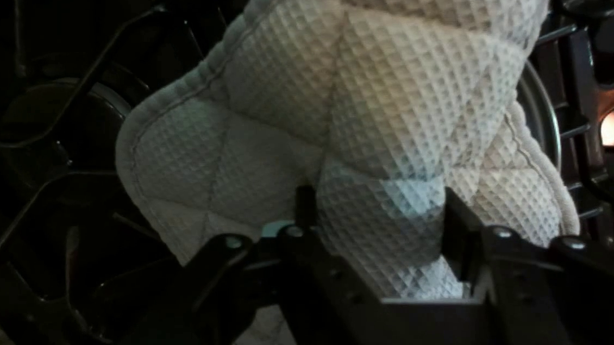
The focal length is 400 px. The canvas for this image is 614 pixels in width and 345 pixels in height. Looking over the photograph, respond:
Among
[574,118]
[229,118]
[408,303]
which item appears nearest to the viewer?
[408,303]

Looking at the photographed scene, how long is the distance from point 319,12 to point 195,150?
78 millimetres

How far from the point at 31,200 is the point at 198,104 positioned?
0.553 ft

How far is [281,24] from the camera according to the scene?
0.445ft

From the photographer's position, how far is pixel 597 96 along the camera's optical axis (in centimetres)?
27.3

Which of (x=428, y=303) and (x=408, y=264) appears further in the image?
(x=408, y=264)

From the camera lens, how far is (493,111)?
0.142 metres

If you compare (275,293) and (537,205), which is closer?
(275,293)

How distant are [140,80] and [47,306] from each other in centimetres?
20.0

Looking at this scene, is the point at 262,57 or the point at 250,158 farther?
the point at 250,158

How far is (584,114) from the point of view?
27.3 cm

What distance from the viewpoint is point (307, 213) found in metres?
0.140

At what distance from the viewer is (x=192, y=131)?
16.7 cm

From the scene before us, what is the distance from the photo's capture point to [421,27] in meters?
0.126

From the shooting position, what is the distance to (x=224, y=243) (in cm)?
11.5

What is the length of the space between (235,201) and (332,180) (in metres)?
0.050

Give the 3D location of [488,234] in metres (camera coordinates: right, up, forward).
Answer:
(0.056, -0.019, 0.125)

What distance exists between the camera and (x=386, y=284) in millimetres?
157

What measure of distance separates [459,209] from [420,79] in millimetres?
49

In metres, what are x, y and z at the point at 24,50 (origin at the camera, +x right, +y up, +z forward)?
(-0.160, 0.069, 0.222)

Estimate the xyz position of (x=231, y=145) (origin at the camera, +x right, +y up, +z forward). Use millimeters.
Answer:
(-31, 11, 165)

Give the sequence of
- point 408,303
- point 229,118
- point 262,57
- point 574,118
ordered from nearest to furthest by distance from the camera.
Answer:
point 408,303
point 262,57
point 229,118
point 574,118

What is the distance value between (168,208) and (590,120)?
277 mm
